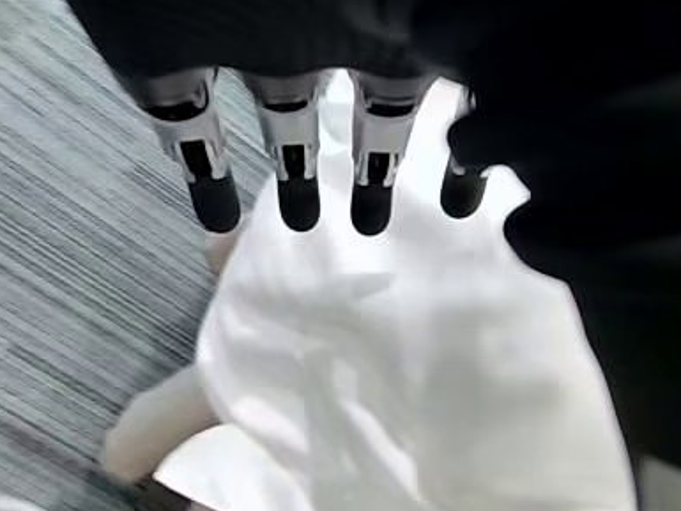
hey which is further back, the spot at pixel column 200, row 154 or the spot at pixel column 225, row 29 The spot at pixel column 200, row 154
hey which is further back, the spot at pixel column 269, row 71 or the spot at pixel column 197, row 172 The spot at pixel column 197, row 172
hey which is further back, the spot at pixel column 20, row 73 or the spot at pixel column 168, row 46 The spot at pixel column 20, row 73
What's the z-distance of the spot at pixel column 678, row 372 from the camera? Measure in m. 0.065 m
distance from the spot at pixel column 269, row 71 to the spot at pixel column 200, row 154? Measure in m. 0.064 m
